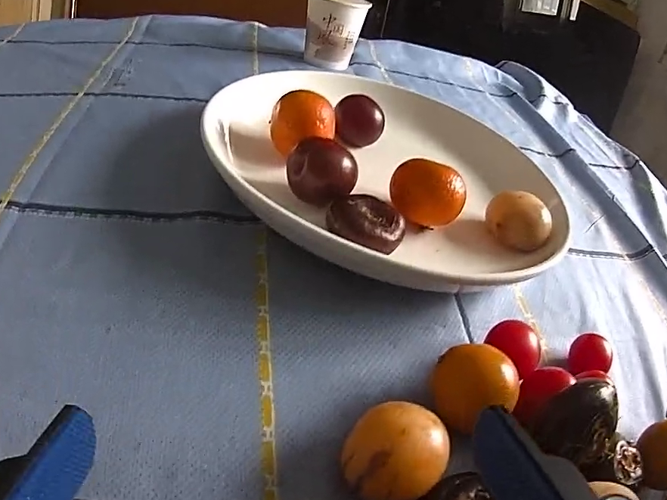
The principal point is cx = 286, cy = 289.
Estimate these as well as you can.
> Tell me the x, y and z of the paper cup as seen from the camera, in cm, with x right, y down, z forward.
(5.4, -28.7, 43.8)
